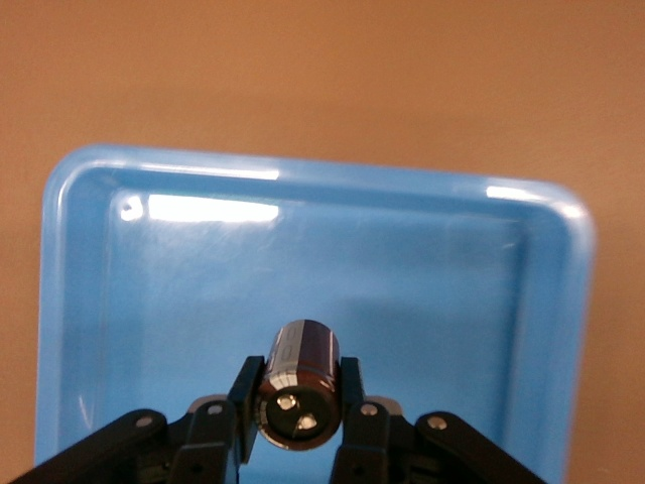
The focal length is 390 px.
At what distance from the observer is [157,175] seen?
243 millimetres

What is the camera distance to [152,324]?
269 mm

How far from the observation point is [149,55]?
259 mm

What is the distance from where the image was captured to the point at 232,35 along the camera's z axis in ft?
0.85

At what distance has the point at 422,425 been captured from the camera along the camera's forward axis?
0.11 m

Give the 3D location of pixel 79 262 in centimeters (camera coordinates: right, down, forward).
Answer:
(-15.9, 1.0, 24.9)

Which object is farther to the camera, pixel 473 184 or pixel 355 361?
pixel 473 184

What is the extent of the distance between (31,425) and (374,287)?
10.25 inches

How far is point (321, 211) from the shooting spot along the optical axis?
0.871 ft

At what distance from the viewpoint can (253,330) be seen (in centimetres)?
27.0

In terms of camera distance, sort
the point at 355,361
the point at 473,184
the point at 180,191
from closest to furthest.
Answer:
the point at 355,361 → the point at 473,184 → the point at 180,191

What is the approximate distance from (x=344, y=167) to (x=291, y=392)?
0.14 meters

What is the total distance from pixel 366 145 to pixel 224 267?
127mm

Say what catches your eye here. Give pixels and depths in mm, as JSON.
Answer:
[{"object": "capacitor", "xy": [299, 383], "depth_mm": 127}]

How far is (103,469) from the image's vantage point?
92 millimetres

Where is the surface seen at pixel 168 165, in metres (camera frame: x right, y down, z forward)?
(-0.095, -0.049, 0.235)

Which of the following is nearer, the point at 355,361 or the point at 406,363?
the point at 355,361

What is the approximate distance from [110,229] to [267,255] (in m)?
0.11
